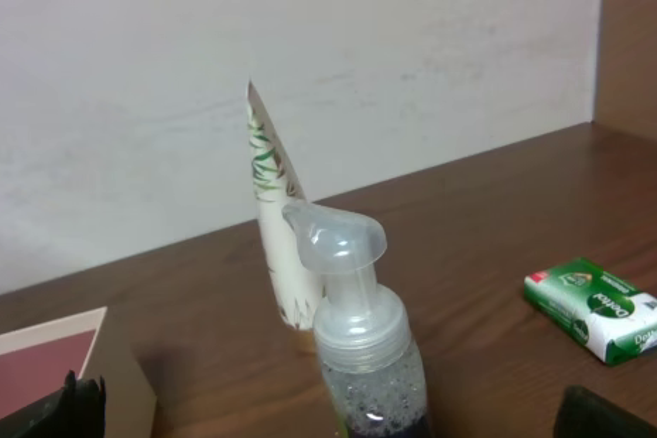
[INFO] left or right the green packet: Right
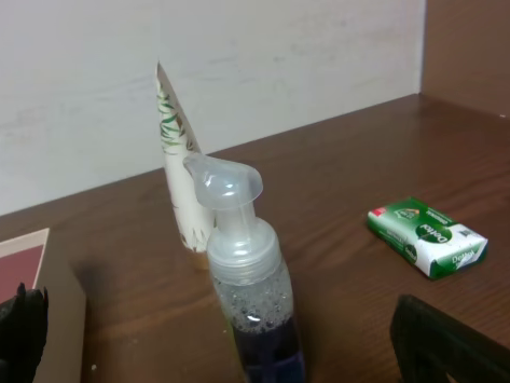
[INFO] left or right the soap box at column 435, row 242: Right
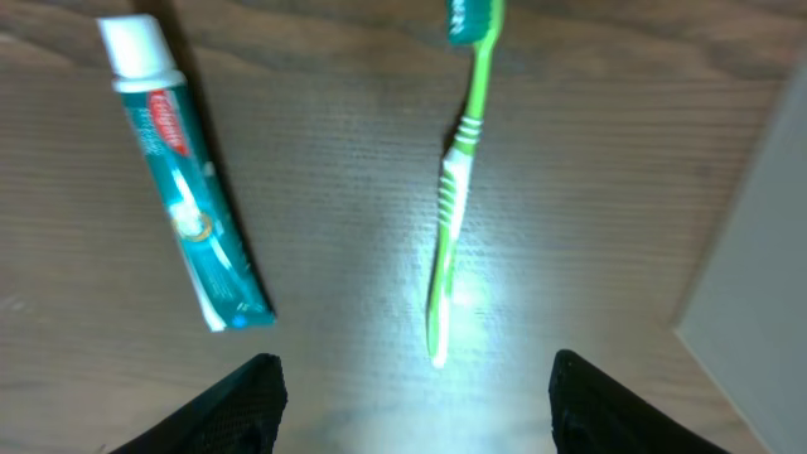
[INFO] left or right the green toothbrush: Right
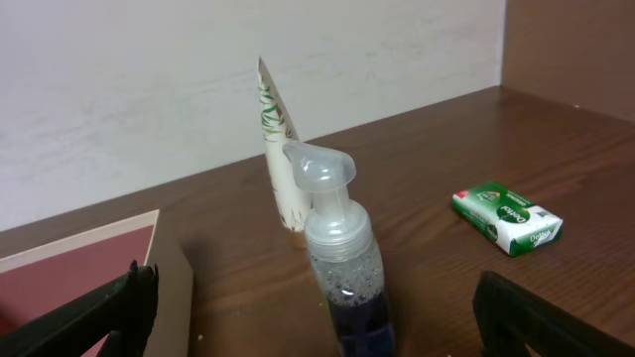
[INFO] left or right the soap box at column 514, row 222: Right
